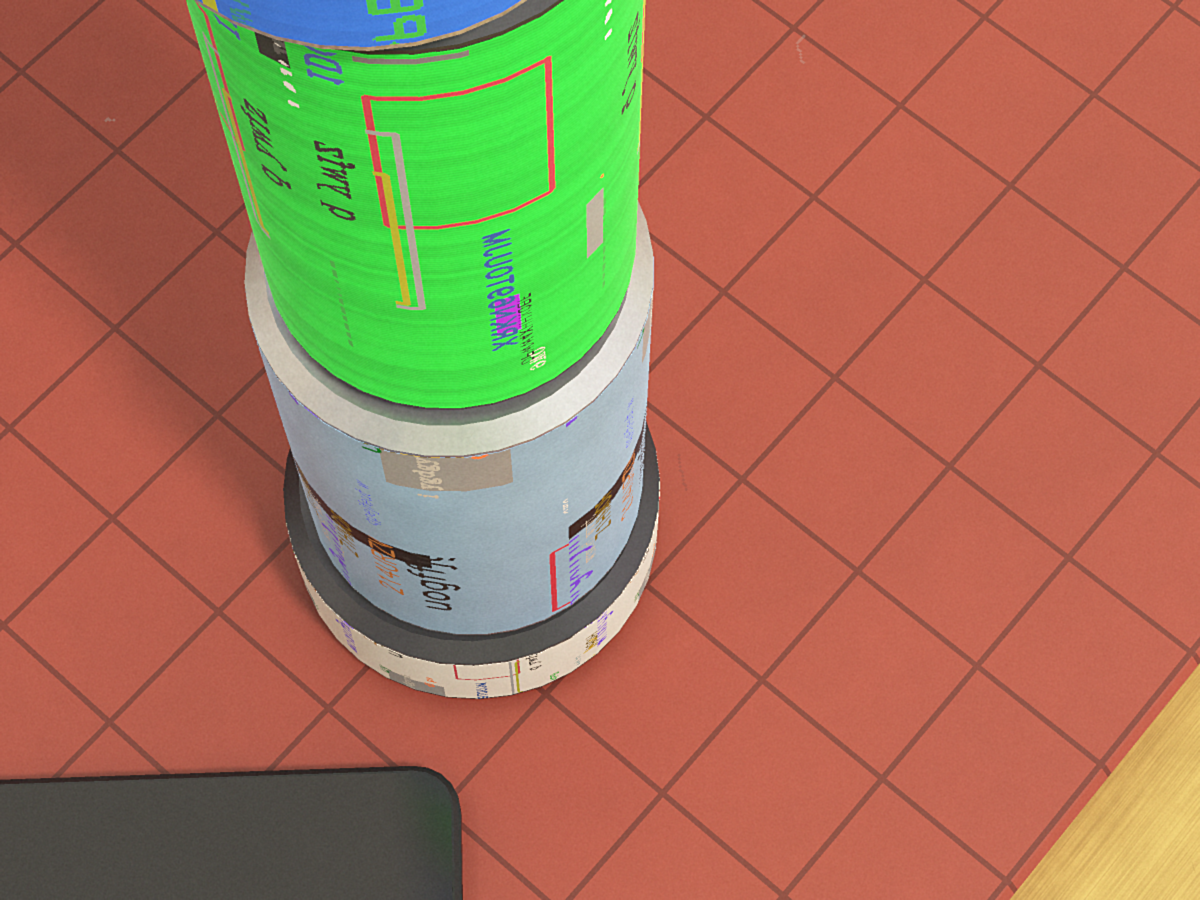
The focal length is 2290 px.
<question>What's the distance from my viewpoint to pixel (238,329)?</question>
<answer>Pixel (238,329) sits about 56.6 cm away.</answer>
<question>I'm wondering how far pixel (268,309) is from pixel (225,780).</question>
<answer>They're about 14.8 cm apart.</answer>
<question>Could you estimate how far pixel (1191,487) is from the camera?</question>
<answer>About 55.0 cm.</answer>
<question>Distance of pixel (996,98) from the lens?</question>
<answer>Roughly 59.2 cm.</answer>
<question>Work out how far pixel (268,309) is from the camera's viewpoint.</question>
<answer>It's about 40.7 cm away.</answer>
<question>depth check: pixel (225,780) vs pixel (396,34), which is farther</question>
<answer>It's pixel (225,780).</answer>
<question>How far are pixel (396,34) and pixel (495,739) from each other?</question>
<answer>They're about 27.5 cm apart.</answer>
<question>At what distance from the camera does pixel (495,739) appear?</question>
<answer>Close to 52.6 cm.</answer>
